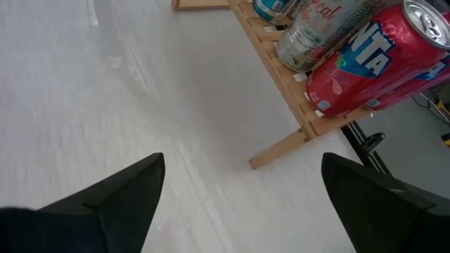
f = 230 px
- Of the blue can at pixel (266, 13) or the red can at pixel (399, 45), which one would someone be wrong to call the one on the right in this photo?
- the blue can
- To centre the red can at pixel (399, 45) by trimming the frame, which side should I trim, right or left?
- left
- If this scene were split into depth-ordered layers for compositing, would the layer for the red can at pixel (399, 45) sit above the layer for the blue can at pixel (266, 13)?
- yes
